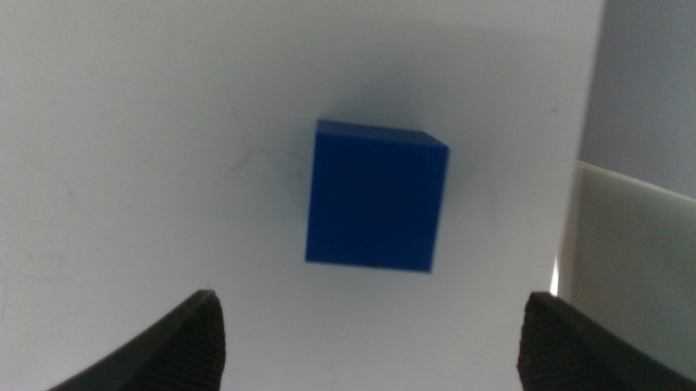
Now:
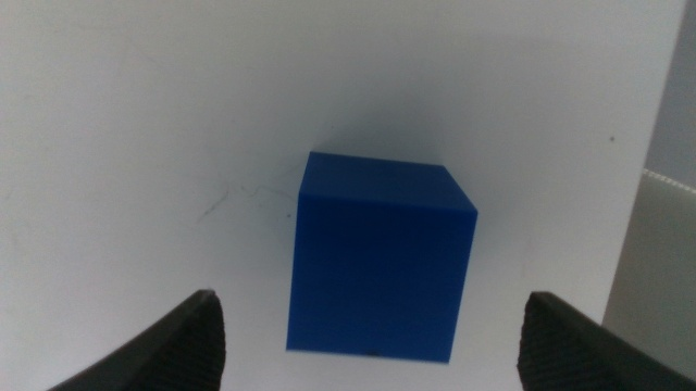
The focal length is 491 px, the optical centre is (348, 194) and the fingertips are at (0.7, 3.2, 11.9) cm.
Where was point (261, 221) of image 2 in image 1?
[278, 177]
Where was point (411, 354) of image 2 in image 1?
[402, 261]
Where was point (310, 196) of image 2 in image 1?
[325, 136]
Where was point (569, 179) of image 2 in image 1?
[522, 142]
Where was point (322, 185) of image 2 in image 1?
[333, 132]
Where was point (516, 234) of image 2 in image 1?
[483, 186]
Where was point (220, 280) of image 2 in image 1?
[244, 228]
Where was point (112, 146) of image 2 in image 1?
[156, 112]
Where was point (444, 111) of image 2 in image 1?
[422, 87]
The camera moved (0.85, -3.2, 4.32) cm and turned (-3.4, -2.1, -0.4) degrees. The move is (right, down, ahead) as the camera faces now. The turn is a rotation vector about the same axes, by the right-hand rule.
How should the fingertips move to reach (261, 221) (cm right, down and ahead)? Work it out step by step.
Same point in image 1: (278, 177)
Lens distortion: small
Corrected for the turn = (278, 177) rotated by (3.4, 2.1, 0.4) degrees = (296, 147)
Shift in y = 147 - 221 = -74 px
Pixels from centre = 147 - 194 = -47 px
Depth = (focal length * move down - pixels from centre * move ahead) / shift = (491 * (-3.2) - (-47) * 4.32) / (-74) = (-1571.2 - (-203.04)) / (-74) = -1368.16 / (-74) = 18.5 cm
Right of the camera = (x - centre x) * depth / focal length = (261 - 348) * 18.5 / 491 = -3.3 cm
Down from the camera = (y - centre y) * depth / focal length = (221 - 194) * 18.5 / 491 = 1.0 cm
From the fingertips = (right, down, depth) - fingertips = (-3.3, 1.0, 18.5) - (0.7, 3.2, 11.9) = (-4.0, -2.2, 6.6) cm
Between the fingers? no
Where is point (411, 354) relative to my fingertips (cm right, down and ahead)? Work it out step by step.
Same point in image 1: (402, 261)
Lens distortion: small
Corrected for the turn = (402, 261) rotated by (3.4, 2.1, 0.4) degrees = (420, 232)
Shift in y = 232 - 354 = -122 px
Pixels from centre = 232 - 194 = 38 px
Depth = (focal length * move down - pixels from centre * move ahead) / shift = (491 * (-3.2) - 38 * 4.32) / (-122) = (-1571.2 - 164.16) / (-122) = -1735.36 / (-122) = 14.2 cm
Right of the camera = (x - centre x) * depth / focal length = (411 - 348) * 14.2 / 491 = 1.8 cm
Down from the camera = (y - centre y) * depth / focal length = (354 - 194) * 14.2 / 491 = 4.6 cm
From the fingertips = (right, down, depth) - fingertips = (1.8, 4.6, 14.2) - (0.7, 3.2, 11.9) = (1.1, 1.4, 2.3) cm
Between the fingers? no
